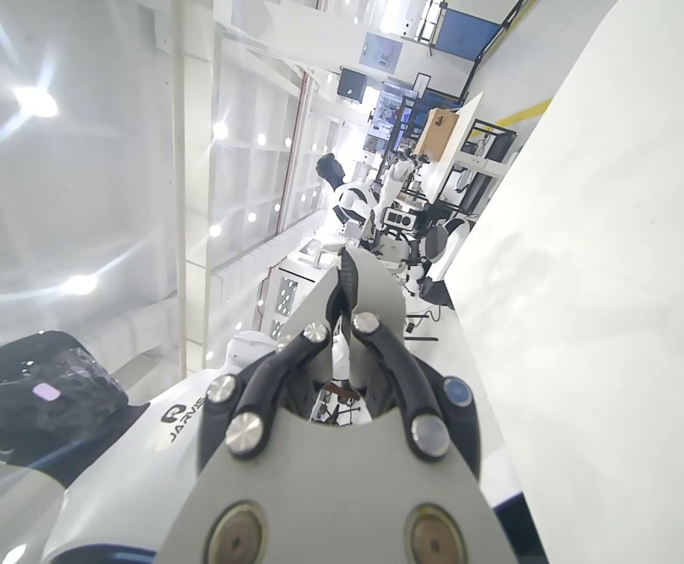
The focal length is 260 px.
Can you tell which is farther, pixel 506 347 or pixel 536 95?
pixel 536 95

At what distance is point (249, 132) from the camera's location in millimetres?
3933

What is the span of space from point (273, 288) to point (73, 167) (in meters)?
3.81

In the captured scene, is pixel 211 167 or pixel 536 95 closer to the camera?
pixel 536 95

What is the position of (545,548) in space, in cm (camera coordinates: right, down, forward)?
(17.7, 24.8, 21.1)

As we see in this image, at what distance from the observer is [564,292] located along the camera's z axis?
0.29 m

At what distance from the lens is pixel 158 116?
9.003ft

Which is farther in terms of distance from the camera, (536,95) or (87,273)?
(87,273)

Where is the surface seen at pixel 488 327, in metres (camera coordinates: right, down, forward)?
(0.242, 0.096, 0.409)

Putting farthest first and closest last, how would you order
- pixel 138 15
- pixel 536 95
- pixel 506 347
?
1. pixel 138 15
2. pixel 536 95
3. pixel 506 347

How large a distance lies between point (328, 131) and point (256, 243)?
112.78 inches

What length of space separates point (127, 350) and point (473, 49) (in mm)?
6430

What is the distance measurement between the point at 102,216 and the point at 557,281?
3.74 m

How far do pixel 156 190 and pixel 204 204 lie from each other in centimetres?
54.3

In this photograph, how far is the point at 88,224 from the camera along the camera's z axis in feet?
8.13

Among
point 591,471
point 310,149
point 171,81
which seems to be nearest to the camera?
point 591,471

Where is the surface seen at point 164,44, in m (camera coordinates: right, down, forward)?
(-1.958, -2.438, 2.547)

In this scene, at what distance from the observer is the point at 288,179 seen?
17.198 feet

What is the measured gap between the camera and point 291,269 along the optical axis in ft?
18.39

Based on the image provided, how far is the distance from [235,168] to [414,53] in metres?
3.32

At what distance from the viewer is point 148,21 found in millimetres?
2381

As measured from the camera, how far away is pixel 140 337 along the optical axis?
11.098ft

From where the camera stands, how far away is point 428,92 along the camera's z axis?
3.79 m
